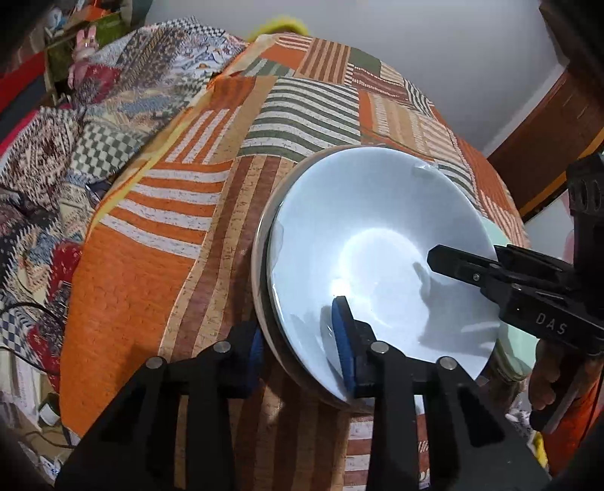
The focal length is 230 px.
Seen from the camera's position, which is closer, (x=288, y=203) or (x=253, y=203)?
(x=288, y=203)

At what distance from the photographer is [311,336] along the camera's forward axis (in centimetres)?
9.8

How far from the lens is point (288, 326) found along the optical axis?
3.33 inches

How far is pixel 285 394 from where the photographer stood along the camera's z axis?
114 mm

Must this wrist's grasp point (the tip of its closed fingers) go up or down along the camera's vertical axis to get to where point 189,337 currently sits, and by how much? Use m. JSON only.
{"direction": "down", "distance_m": 0.020}

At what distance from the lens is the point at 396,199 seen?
144 mm

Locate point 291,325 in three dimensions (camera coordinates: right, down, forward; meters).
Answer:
(-0.004, 0.032, 0.086)

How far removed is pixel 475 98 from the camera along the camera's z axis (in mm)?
1218

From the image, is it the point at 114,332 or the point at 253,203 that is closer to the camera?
the point at 114,332

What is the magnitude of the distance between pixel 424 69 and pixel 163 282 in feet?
6.026

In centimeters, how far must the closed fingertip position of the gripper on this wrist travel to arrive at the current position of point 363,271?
4.3

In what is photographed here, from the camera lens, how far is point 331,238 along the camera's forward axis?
0.133 m

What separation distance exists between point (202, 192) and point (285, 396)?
16.7cm

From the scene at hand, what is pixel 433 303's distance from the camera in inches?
5.44

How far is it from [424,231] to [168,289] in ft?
0.588

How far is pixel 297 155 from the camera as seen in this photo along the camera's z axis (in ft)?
0.644

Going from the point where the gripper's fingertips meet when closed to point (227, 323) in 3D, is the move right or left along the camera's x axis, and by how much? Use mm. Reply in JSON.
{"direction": "left", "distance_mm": 44}

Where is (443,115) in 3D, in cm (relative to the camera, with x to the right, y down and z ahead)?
(116.6, -106.3, 144.8)

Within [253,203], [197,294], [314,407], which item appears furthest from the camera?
[253,203]

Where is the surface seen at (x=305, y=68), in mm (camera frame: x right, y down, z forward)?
(7, -446, 470)

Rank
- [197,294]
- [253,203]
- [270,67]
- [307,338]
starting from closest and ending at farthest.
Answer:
[307,338], [197,294], [253,203], [270,67]

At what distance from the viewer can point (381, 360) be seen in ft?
0.223

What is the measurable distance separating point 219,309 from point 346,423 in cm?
10.6

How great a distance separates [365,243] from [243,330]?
94 millimetres

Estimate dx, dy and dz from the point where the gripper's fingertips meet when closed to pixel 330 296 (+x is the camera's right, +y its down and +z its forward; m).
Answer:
(0.015, -0.005, -0.004)

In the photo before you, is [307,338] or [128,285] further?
[128,285]

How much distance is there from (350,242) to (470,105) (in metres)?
2.123
